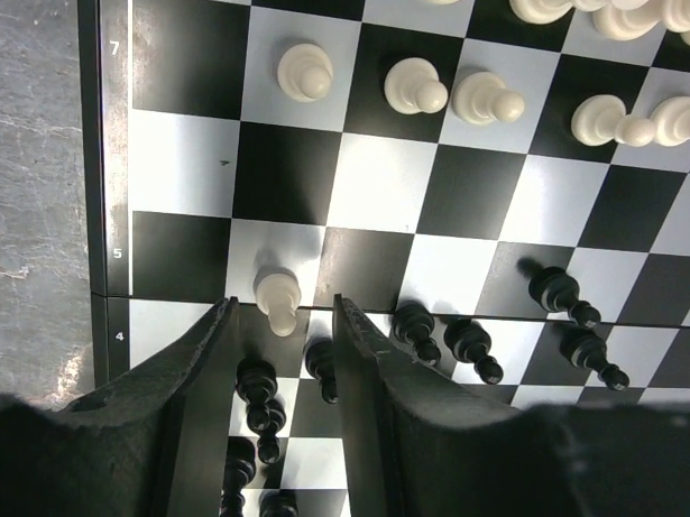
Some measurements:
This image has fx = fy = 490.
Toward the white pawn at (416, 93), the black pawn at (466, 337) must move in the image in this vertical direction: up.
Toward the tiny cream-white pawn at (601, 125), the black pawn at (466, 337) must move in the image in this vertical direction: up.
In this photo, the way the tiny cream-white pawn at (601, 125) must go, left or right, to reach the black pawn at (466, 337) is left.
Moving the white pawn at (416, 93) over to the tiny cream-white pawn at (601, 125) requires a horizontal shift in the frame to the right.
